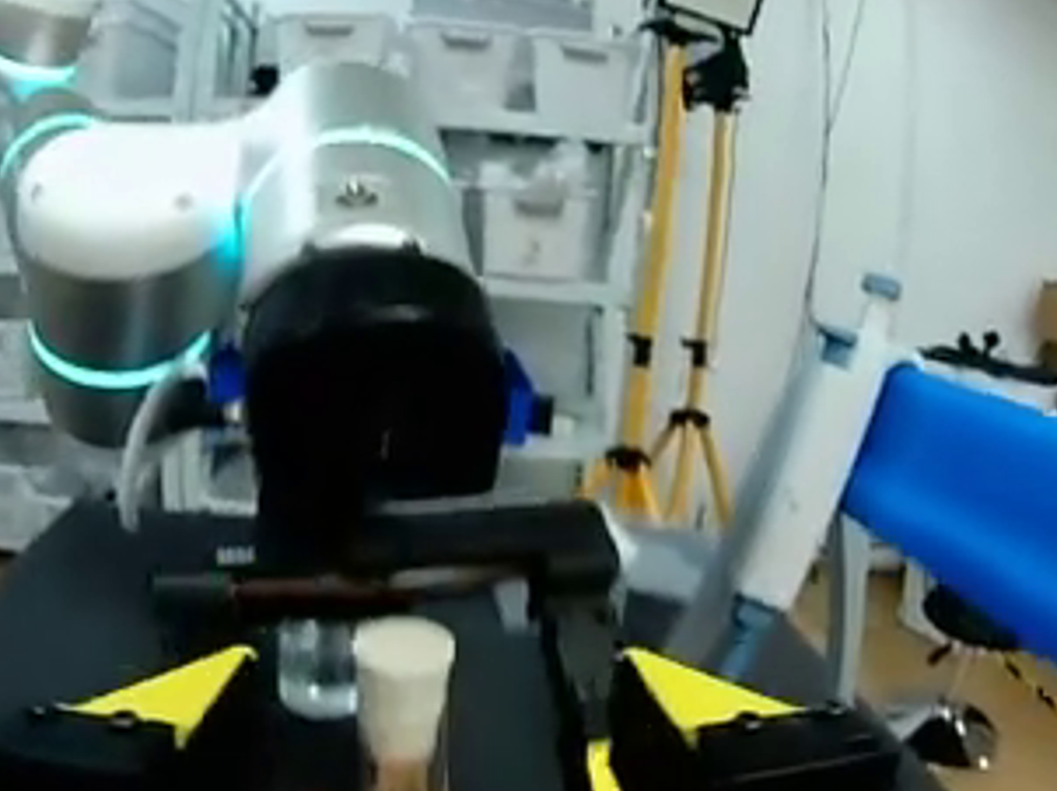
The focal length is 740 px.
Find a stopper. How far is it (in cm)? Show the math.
Location: (404, 670)
Edges: (358, 691), (446, 691)
Span in pixels = 446 - 358 = 88 px
True span ≈ 1.9 cm
Depth = focal length × true span / span in pixels = 740 × 1.9 / 88 = 16.0 cm
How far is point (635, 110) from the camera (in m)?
1.751
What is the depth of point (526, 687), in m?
0.483
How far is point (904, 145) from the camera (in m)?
2.315
